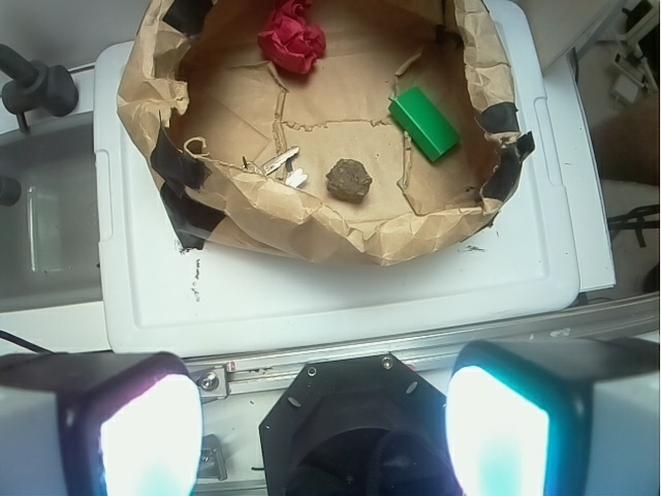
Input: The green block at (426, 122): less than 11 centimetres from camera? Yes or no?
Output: no
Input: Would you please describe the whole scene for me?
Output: The camera looks down into an open brown container with black tape on its rim, set on a white plastic surface. Inside are a crumpled red item, a green rectangular block, a rough brown lump and some small pale or shiny pieces. Two dark gripper parts with bright glowing faces appear at the bottom, and there is a grey basin-like area on the left.
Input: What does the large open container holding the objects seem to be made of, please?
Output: Crumpled brown paper
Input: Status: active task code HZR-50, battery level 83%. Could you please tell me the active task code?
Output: The active task code is HZR-50.
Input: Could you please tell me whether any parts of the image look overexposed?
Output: Yes, the bright glowing areas near the two lower corners are washed out to white.
